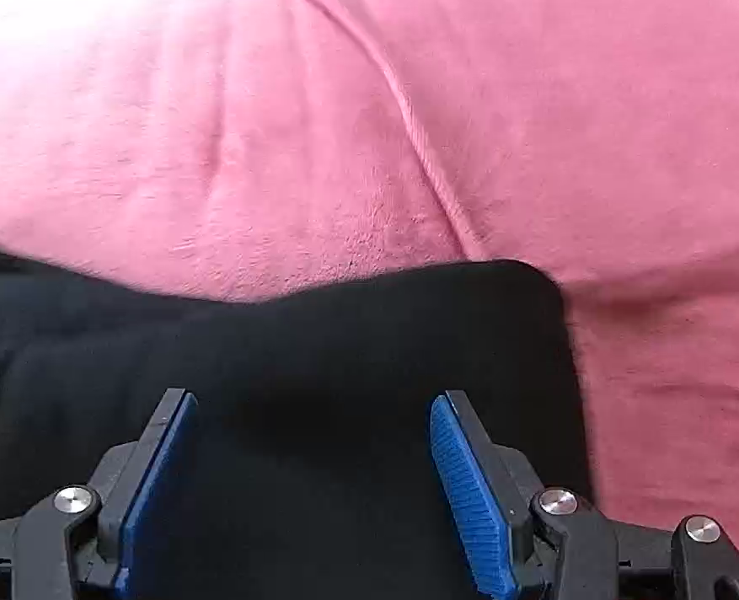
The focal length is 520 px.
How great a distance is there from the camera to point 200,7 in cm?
33.6

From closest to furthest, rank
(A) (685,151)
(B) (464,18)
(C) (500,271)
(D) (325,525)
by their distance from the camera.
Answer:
(D) (325,525) < (C) (500,271) < (A) (685,151) < (B) (464,18)

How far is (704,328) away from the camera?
18.8 centimetres

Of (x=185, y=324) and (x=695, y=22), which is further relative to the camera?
(x=695, y=22)

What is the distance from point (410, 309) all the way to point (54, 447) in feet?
0.424

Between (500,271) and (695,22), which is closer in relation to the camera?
(500,271)

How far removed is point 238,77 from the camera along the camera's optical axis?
0.926 ft

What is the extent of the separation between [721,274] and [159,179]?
0.281m

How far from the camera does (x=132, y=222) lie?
0.757 feet

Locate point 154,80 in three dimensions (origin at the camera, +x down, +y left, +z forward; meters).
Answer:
(-0.141, 0.137, 0.291)

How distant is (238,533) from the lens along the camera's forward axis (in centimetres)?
13.8

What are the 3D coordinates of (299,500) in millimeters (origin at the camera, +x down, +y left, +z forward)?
(60, 20, 144)

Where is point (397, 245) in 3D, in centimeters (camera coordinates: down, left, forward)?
(-2.2, -1.2, 21.4)

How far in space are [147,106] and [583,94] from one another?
0.852ft

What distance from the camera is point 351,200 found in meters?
0.229

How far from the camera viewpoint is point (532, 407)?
15.4cm

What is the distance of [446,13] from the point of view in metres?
0.305

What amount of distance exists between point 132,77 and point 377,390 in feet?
0.901

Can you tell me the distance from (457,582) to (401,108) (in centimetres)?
22.1

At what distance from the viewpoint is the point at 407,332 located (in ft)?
0.538

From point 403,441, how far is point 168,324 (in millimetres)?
95

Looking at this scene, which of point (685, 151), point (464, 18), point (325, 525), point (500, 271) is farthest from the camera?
point (464, 18)
